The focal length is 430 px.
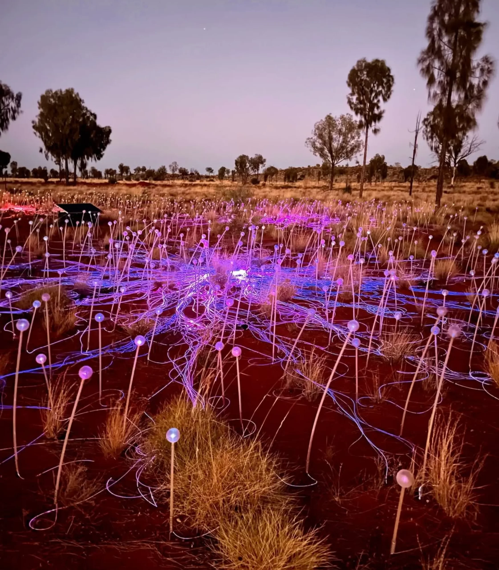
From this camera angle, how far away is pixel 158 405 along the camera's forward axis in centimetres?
292

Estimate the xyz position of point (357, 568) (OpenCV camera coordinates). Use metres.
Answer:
(0.42, 1.11, 1.67)

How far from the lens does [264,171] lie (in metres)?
59.5

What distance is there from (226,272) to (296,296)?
118 centimetres

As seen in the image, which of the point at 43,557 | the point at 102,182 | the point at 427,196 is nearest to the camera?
the point at 43,557

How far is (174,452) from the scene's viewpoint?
6.78 ft

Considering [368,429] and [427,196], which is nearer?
[368,429]

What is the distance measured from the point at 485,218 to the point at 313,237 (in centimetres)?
683

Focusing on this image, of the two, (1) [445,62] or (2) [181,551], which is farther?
(1) [445,62]

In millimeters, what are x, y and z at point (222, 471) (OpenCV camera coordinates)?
(-128, 872, 1996)

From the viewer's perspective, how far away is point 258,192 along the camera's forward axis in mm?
23781

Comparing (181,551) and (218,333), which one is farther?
(218,333)

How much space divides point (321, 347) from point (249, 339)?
710 millimetres

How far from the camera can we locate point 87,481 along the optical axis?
6.87 ft

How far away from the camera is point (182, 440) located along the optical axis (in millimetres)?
2299

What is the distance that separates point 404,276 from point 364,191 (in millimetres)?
25942

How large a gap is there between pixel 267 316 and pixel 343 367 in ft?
4.66

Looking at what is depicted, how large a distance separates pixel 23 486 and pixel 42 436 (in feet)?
1.45

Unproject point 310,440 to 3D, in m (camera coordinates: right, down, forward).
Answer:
(0.32, 0.82, 2.25)

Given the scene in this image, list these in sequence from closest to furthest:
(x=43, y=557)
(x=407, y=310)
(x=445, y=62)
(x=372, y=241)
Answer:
1. (x=43, y=557)
2. (x=407, y=310)
3. (x=372, y=241)
4. (x=445, y=62)

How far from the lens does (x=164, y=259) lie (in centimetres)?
768

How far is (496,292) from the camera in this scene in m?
6.15

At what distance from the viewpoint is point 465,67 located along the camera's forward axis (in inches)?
567
